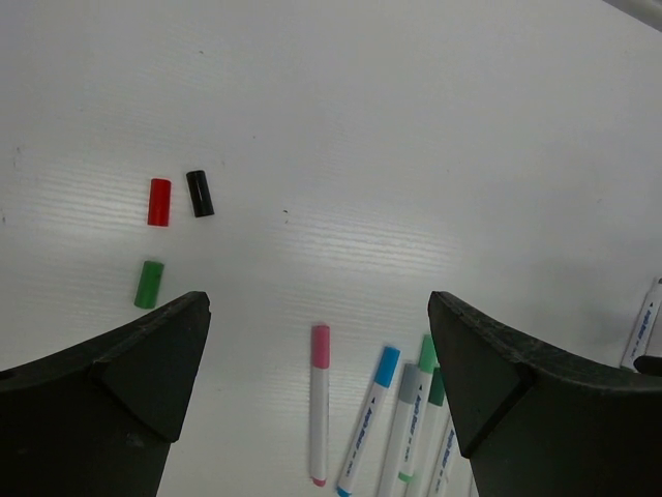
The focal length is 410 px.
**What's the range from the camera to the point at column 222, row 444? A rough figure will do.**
Approximately 286 mm.

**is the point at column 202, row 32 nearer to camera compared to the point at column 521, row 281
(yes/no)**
Yes

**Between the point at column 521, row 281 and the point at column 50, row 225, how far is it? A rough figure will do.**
I get 372 mm.

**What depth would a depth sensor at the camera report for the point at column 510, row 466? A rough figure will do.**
84 mm.

